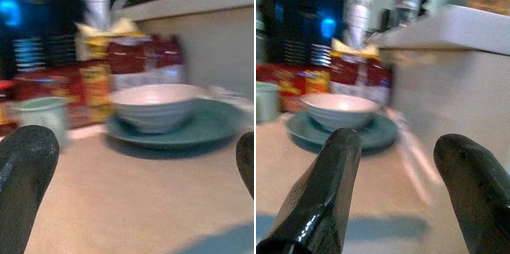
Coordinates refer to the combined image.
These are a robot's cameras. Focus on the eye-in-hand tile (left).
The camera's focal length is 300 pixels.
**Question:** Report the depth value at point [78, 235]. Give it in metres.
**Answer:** 0.287 metres.

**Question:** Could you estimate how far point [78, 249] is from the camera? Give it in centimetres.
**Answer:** 27.1 centimetres.

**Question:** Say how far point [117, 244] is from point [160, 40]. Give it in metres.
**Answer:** 0.457 metres.

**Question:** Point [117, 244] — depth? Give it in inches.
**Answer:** 10.7 inches.

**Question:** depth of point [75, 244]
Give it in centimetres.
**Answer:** 27.7 centimetres.

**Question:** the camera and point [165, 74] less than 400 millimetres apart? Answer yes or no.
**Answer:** No.

